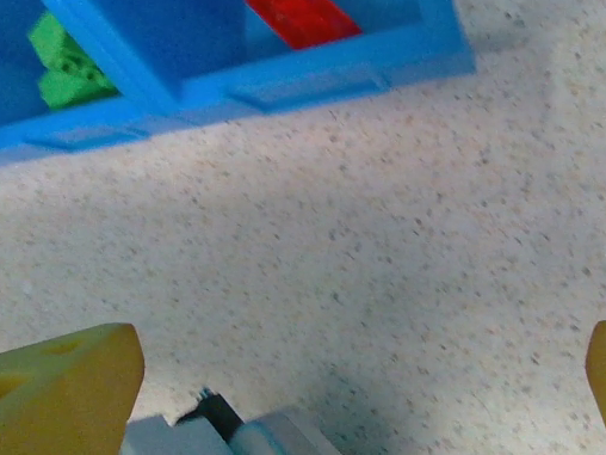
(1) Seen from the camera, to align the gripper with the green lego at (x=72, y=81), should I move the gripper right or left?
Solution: left
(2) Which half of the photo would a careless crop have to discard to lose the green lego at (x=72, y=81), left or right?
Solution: left
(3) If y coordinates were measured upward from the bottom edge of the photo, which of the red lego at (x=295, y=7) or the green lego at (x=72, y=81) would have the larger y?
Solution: the red lego
